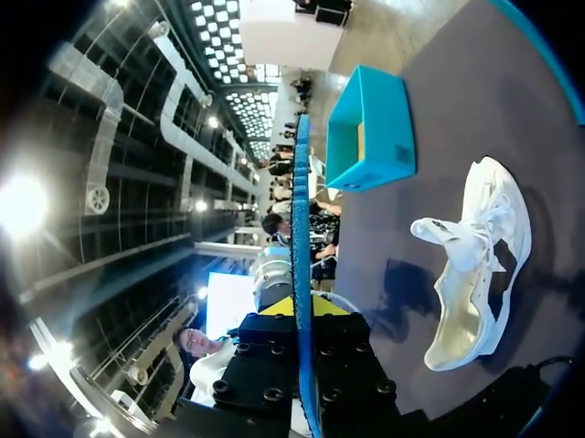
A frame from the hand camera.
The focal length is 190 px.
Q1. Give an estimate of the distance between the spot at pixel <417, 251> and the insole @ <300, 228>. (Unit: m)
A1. roughly 0.397 meters

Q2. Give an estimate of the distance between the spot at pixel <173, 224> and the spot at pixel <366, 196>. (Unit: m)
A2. roughly 6.357 meters

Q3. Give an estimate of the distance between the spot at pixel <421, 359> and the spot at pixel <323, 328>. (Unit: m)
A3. roughly 0.406 meters

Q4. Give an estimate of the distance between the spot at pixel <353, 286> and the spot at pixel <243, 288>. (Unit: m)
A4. roughly 1.438 meters

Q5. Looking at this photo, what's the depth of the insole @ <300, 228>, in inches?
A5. roughly 3.2 inches

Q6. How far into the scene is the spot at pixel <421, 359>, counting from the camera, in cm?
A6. roughly 28.0 centimeters

